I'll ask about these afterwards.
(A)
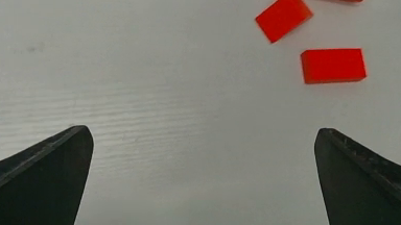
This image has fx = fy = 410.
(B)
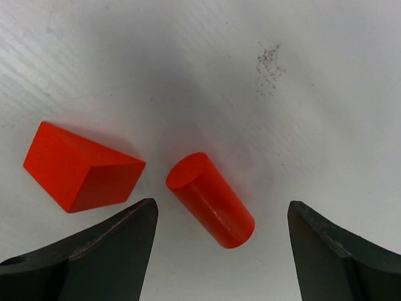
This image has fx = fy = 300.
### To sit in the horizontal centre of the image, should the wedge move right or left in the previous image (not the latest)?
left

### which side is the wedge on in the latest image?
left

